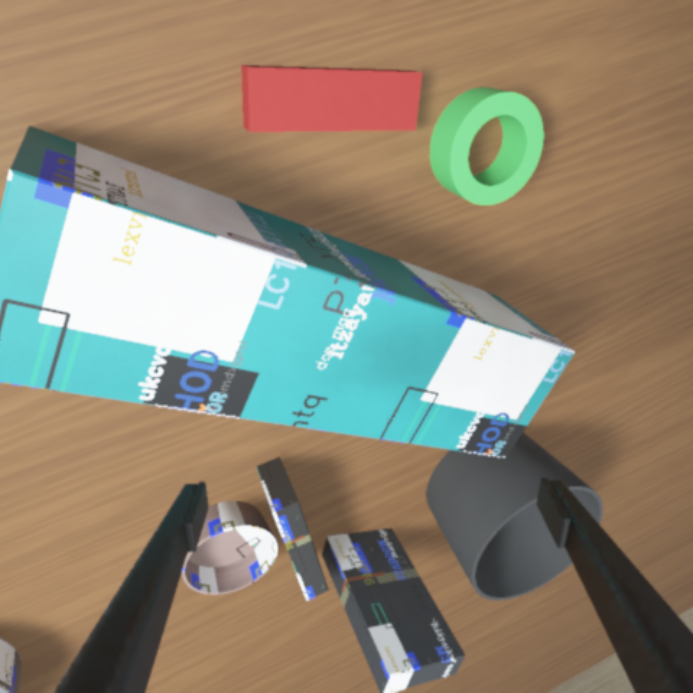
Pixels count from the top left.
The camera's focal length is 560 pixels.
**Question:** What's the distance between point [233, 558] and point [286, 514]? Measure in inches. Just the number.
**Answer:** 3

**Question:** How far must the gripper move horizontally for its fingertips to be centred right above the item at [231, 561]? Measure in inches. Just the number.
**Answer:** 7

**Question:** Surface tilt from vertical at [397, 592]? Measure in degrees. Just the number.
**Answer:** 0

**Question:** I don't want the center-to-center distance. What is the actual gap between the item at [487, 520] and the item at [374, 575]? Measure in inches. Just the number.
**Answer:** 1

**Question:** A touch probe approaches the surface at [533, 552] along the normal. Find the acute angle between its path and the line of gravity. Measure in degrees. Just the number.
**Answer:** 86

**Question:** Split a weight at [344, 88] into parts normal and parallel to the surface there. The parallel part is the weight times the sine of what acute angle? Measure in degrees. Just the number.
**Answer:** 0

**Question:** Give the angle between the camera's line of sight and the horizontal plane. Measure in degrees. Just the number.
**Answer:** 52

